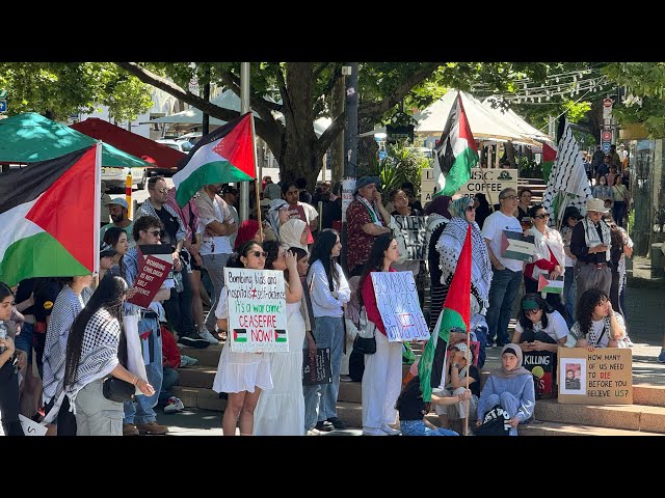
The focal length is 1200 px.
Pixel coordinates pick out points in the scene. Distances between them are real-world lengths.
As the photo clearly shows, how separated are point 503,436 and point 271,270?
2.29m

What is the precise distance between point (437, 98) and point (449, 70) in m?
6.08

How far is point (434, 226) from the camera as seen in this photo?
11992 millimetres

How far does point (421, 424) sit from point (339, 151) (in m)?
15.5

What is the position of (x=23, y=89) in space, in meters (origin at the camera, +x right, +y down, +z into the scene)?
(-6.07, -3.13, 23.59)

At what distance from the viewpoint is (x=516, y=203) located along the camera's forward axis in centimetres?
1282

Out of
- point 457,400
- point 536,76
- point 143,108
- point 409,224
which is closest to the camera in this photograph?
point 457,400

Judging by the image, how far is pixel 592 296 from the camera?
10.7 meters

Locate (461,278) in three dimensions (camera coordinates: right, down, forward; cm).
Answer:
(104, 24, 964)

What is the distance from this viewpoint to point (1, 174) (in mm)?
8516

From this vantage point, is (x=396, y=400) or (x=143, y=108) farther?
(x=143, y=108)

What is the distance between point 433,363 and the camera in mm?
9492

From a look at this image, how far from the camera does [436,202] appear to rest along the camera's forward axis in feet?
40.0

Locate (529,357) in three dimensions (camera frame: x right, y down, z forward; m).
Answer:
(1.73, 0.96, 10.58)

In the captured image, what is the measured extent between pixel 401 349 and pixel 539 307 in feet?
4.87

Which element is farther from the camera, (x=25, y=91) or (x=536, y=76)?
(x=25, y=91)

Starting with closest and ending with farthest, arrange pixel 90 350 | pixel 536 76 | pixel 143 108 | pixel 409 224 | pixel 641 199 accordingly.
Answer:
pixel 90 350, pixel 409 224, pixel 536 76, pixel 641 199, pixel 143 108

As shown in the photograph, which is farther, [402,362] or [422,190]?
[422,190]

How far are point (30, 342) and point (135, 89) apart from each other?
30.9 metres

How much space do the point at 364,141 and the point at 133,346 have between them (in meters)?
19.0

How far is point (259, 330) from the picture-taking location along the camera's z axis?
30.1 ft

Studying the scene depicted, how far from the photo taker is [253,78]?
711 inches

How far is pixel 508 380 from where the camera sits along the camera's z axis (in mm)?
10039
